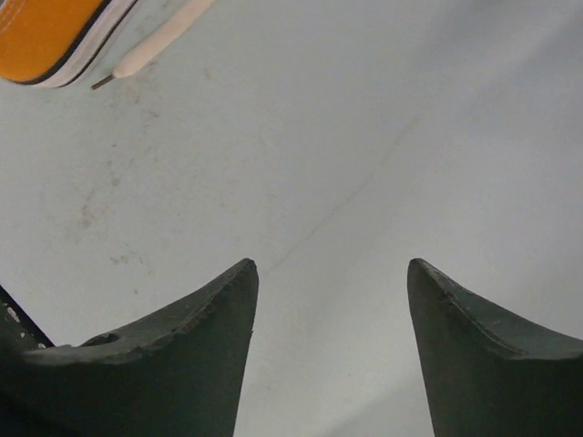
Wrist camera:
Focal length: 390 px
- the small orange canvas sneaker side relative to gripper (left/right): Left.
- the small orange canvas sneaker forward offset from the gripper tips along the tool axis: 13.1 cm.
